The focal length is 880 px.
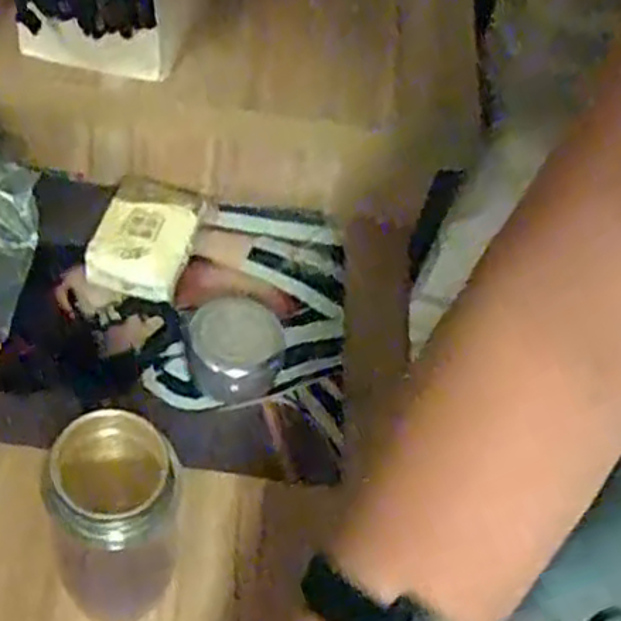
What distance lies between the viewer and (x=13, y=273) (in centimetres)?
40.4

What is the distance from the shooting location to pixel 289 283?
0.556 meters

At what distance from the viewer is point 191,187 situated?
1.893 feet

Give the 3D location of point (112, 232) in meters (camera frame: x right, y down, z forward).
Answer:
(-0.122, -0.047, 0.525)

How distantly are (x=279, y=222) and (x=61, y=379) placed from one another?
18.3 cm

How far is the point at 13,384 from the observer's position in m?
0.477

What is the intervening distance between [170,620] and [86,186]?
0.933 feet

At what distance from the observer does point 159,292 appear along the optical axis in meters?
0.517

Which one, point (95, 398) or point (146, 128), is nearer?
point (95, 398)

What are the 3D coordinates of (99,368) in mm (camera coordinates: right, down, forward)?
(-123, 34, 496)

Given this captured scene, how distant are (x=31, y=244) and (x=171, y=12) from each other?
0.172 meters

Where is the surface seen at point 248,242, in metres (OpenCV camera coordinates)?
(-0.042, -0.043, 0.566)

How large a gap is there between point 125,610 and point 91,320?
172 mm

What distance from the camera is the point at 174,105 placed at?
1.774 ft

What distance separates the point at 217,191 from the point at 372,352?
0.153m

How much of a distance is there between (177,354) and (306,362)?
7.5 cm

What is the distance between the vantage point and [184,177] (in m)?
0.576

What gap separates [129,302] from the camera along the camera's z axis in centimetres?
51.7

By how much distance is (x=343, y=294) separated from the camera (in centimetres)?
56.2
